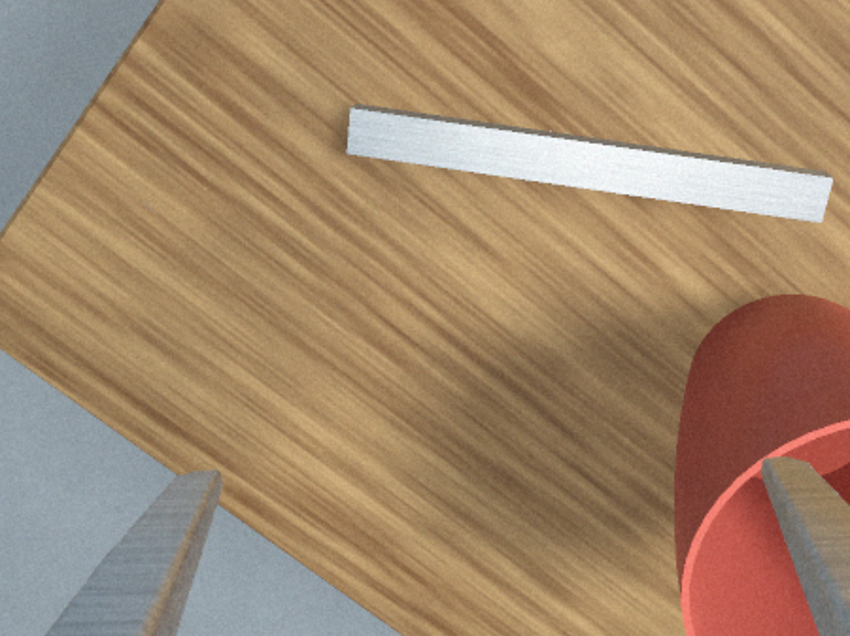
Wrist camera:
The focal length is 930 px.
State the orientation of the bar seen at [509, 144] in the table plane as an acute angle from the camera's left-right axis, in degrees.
6 degrees
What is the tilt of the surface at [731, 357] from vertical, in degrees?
9 degrees
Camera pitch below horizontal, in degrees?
65 degrees
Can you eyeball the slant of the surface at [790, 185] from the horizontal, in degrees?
0 degrees
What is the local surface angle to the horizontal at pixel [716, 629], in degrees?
86 degrees
